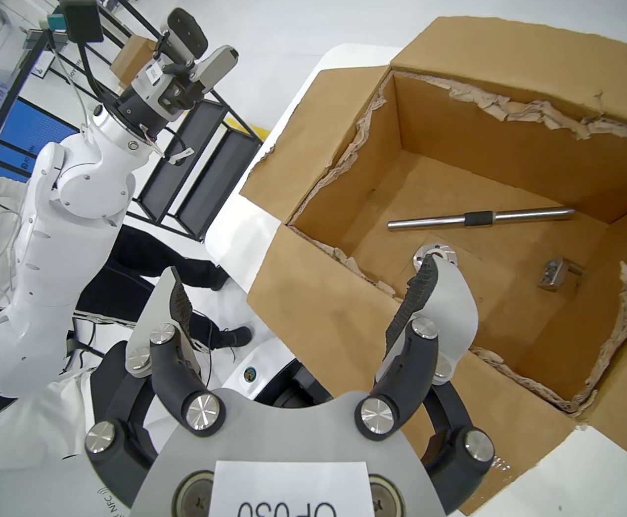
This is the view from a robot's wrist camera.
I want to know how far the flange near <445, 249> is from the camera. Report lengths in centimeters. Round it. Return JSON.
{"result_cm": 35}
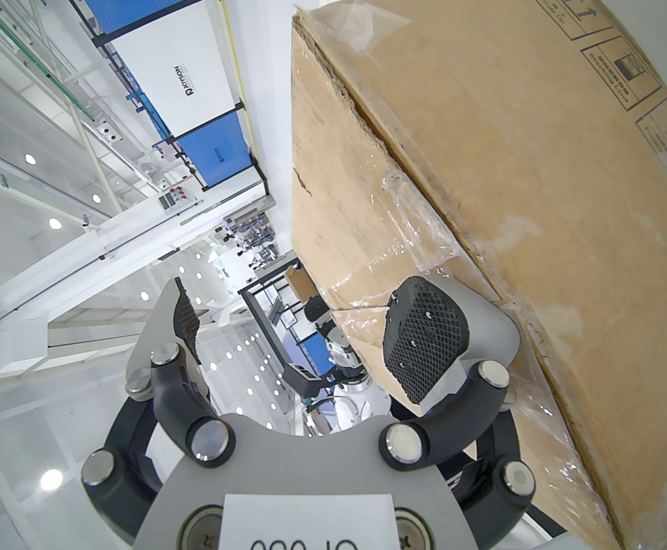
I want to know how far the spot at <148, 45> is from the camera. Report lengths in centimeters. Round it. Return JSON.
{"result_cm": 202}
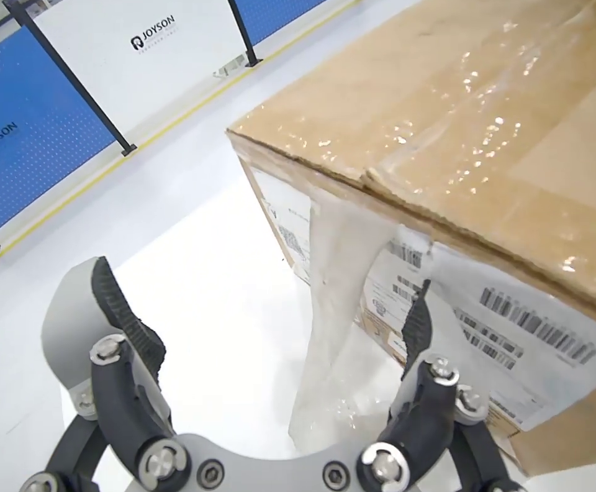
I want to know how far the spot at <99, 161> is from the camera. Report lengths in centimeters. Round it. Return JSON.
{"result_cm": 240}
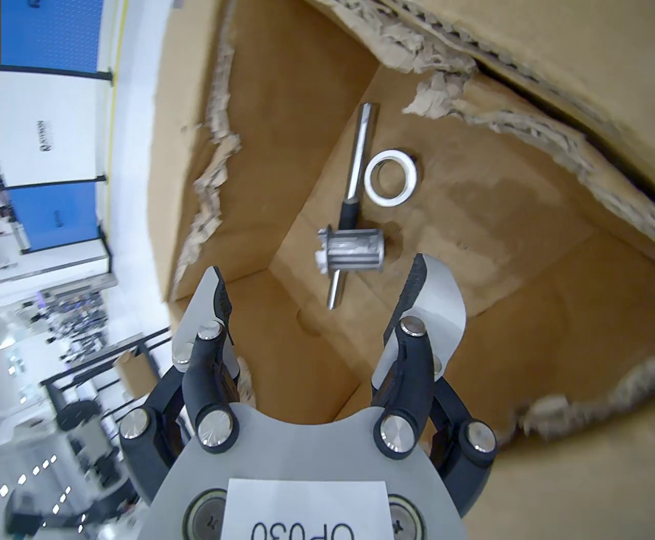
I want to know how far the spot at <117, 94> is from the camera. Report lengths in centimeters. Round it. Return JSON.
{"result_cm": 218}
